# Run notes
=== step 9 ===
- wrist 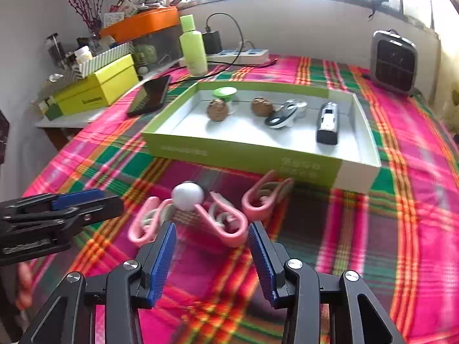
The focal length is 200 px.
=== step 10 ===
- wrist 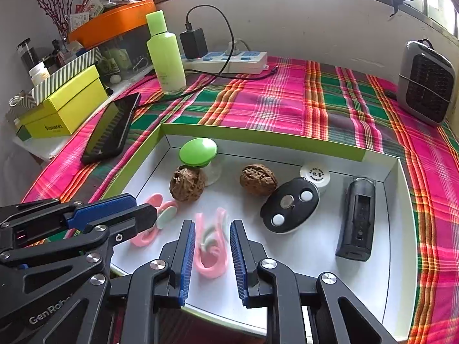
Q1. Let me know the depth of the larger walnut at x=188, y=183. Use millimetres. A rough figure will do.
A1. 154

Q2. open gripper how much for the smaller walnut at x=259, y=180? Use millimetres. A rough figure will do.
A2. 30

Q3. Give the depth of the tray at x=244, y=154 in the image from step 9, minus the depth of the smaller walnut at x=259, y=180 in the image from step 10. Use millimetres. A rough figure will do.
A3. 25

